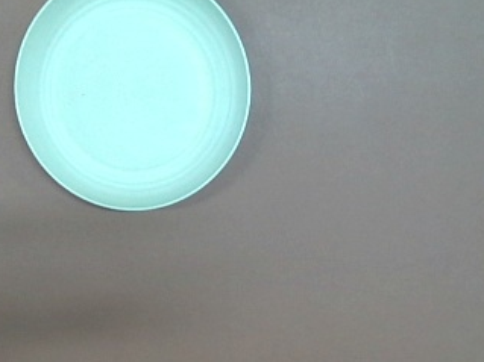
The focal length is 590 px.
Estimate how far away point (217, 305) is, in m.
0.628
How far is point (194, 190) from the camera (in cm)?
57.6
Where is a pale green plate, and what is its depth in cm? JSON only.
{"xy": [131, 73], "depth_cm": 56.9}
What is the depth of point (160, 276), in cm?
62.2
